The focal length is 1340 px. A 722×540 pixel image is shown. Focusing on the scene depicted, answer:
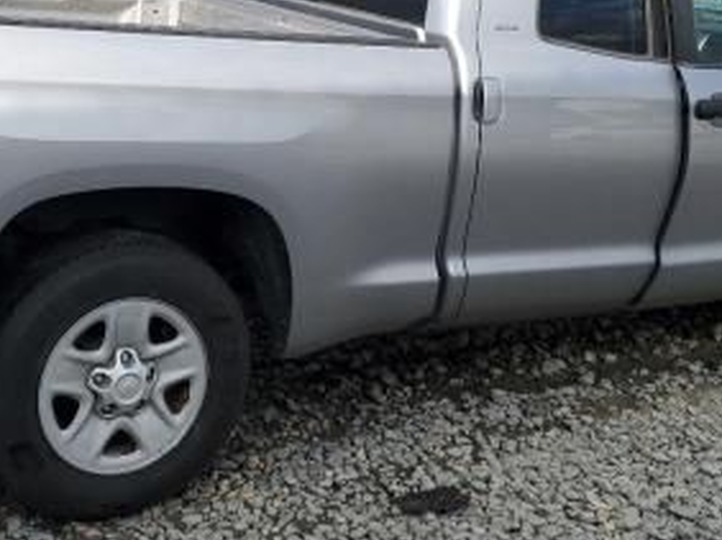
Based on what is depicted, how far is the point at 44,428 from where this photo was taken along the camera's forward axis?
3.69 meters

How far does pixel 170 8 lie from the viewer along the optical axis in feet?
18.4

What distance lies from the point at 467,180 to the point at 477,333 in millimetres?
1660

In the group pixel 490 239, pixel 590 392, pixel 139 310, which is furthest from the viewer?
pixel 590 392

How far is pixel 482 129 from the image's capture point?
4.24 metres

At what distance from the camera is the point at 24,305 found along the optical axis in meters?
3.57

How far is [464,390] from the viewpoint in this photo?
5.18 m

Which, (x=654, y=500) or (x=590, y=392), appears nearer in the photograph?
(x=654, y=500)

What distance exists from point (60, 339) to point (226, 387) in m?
0.57

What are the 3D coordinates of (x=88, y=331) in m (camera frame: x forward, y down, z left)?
(3.71, 0.17, 0.76)

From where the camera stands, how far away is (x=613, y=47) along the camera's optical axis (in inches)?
183

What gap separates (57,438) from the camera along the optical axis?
3724 millimetres

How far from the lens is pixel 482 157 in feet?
14.0

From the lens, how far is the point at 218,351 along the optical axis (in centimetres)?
391

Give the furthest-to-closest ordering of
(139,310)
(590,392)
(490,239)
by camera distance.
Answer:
1. (590,392)
2. (490,239)
3. (139,310)

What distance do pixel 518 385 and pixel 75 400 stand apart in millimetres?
2077

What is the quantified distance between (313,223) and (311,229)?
0.02 m

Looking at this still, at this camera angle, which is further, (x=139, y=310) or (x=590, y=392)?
(x=590, y=392)

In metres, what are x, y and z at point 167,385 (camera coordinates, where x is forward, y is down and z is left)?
(3.89, 0.33, 0.56)

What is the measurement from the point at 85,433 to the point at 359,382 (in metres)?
1.60

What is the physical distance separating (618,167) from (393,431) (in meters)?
1.21

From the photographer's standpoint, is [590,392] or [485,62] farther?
[590,392]

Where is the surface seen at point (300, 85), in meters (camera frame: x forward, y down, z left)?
(3.86, -0.53, 0.17)
